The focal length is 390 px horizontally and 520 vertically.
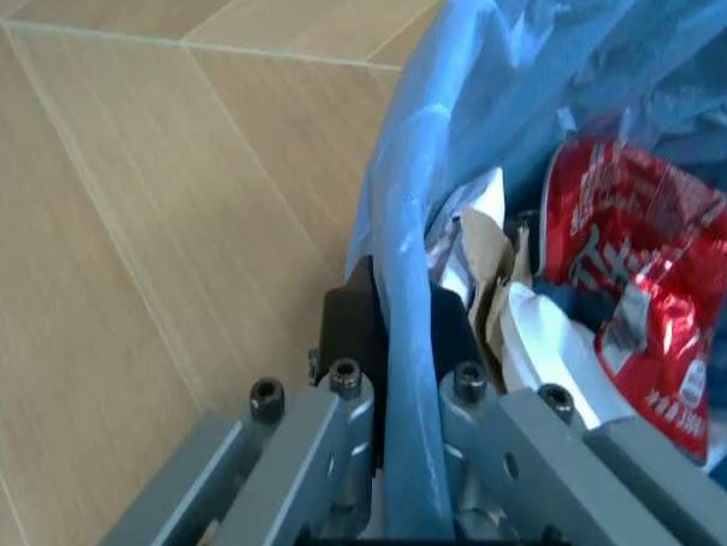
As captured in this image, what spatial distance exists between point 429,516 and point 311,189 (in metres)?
0.32

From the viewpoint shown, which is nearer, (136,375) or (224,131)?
(136,375)

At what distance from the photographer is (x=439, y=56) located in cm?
12.6

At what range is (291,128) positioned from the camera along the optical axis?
402 millimetres

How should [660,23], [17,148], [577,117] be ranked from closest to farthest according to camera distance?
[660,23], [577,117], [17,148]

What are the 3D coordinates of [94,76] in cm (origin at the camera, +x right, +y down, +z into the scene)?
(-29.1, -15.9, 41.4)

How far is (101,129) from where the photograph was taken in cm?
39.6

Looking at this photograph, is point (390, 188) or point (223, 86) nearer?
point (390, 188)

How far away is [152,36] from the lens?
430 millimetres

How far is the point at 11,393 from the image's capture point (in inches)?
11.66

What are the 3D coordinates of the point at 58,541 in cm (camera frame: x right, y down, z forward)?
(-22.8, 15.0, 28.1)

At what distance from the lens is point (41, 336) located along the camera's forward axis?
12.47 inches

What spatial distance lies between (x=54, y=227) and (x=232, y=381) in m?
0.21

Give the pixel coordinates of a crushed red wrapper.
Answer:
(639, 289)

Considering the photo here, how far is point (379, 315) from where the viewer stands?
114 millimetres

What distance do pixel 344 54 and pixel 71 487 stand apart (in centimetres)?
39.1

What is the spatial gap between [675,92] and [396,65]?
0.970 ft

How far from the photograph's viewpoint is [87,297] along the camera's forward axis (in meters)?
0.34
